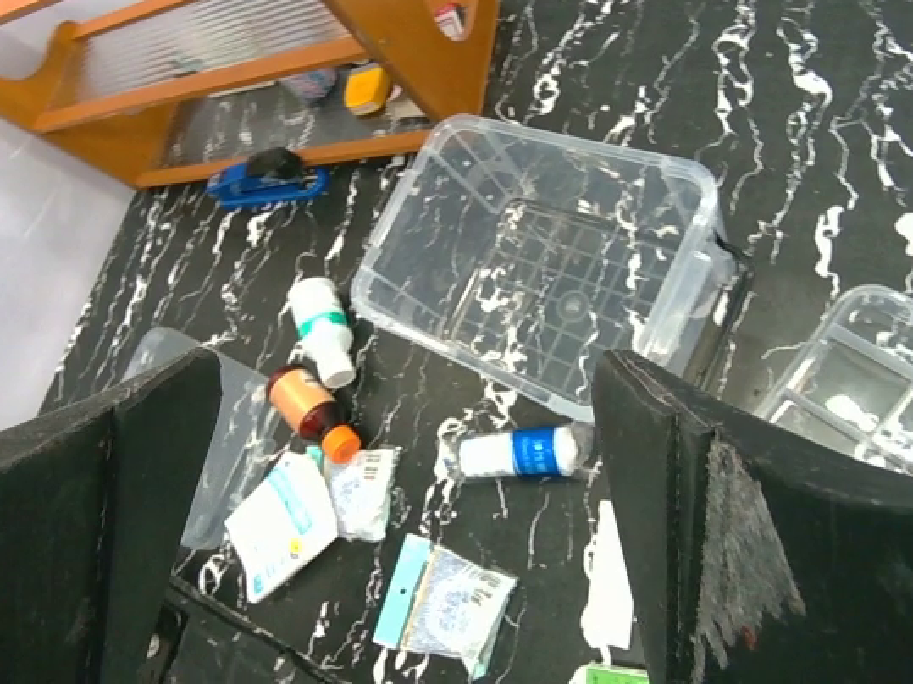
Measured left/right from the fingertips, the brown bottle at x=298, y=397 sits eleven centimetres left.
Seen from the camera, the brown bottle at x=298, y=397 lies at a depth of fifty-seven centimetres.
